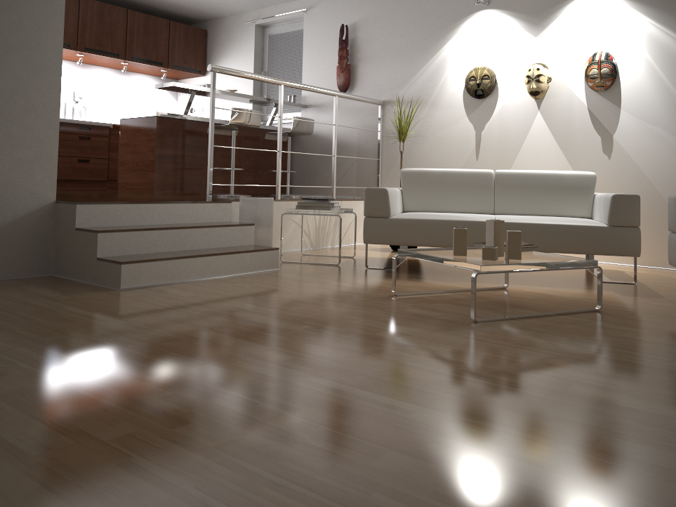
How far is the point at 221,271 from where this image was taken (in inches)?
153

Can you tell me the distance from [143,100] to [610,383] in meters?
7.50

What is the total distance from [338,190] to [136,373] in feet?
16.5

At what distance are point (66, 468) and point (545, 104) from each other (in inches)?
195

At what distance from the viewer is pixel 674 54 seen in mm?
4634

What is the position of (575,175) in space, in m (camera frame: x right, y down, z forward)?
(1.77, -0.58, 4.55)

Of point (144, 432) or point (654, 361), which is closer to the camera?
point (144, 432)

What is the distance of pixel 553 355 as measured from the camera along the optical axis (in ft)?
7.51

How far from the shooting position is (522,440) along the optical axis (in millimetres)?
1539

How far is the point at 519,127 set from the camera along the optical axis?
547 centimetres

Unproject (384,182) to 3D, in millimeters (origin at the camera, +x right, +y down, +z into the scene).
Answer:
(488, -748, 6442)

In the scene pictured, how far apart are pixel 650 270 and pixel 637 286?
0.96 meters

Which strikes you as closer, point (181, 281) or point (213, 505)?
point (213, 505)

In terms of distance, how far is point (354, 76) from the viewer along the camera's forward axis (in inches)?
259

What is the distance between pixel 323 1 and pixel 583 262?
16.2ft

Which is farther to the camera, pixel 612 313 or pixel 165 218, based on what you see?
pixel 165 218

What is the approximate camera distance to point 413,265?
4719mm

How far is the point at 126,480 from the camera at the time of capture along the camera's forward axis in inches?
50.9

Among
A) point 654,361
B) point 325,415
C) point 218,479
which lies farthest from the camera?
point 654,361

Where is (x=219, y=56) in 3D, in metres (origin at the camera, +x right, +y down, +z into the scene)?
(-1.60, -2.63, 7.96)

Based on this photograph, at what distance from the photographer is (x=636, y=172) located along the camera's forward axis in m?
4.91

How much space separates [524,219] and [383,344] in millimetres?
2110

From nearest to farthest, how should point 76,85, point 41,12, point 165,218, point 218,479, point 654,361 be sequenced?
point 218,479 → point 654,361 → point 41,12 → point 165,218 → point 76,85
